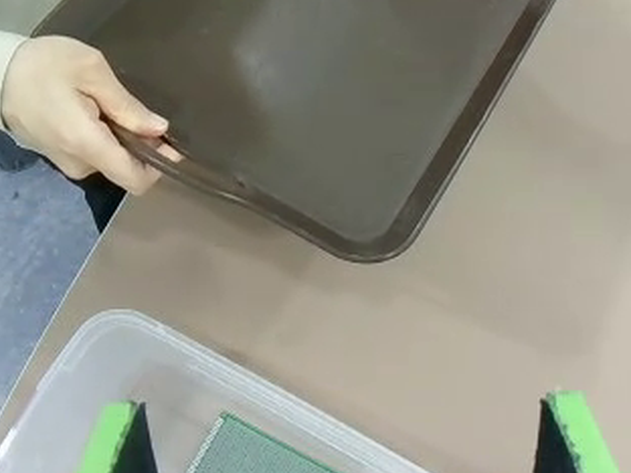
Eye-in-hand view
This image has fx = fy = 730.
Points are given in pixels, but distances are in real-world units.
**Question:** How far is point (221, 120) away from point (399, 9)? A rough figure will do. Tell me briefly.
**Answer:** Roughly 16 cm in a straight line.

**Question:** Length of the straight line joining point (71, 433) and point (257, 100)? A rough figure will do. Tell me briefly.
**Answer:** Around 30 cm.

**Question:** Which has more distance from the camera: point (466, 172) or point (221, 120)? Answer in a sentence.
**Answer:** I'd go with point (466, 172).

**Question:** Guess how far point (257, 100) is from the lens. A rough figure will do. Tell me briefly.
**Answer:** 50 cm or so.

